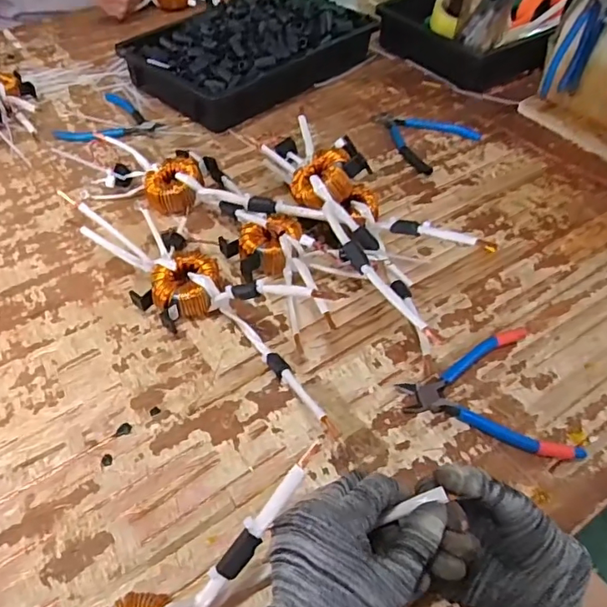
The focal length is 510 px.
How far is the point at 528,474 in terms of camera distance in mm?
423

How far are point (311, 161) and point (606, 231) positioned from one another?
1.187ft

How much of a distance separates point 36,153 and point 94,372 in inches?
15.86

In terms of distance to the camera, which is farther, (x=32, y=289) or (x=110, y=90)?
(x=110, y=90)

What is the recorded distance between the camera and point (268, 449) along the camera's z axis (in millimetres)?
428

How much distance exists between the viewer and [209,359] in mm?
489

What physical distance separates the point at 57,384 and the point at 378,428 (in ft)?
0.976

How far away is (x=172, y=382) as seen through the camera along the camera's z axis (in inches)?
18.41

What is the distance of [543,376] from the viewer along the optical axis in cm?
49.4

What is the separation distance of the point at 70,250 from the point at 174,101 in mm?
324

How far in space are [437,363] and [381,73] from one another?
1.985ft

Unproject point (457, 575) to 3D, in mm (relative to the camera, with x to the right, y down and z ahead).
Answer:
(93, 166, 309)

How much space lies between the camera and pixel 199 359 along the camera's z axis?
488mm

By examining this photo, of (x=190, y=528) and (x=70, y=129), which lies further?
(x=70, y=129)

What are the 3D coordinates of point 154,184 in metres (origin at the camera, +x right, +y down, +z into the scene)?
(-0.180, -0.141, 0.619)

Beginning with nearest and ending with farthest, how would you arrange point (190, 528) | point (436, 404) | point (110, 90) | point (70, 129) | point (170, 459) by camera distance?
point (190, 528), point (170, 459), point (436, 404), point (70, 129), point (110, 90)

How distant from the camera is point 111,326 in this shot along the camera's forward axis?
0.509 m

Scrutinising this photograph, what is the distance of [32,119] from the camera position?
761mm

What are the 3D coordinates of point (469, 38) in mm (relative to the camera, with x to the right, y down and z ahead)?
(250, -402, 854)

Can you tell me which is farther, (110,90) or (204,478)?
(110,90)

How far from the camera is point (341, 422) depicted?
450 mm

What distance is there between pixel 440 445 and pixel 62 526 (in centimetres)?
31.4

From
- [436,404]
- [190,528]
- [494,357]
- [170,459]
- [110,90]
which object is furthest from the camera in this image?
[110,90]
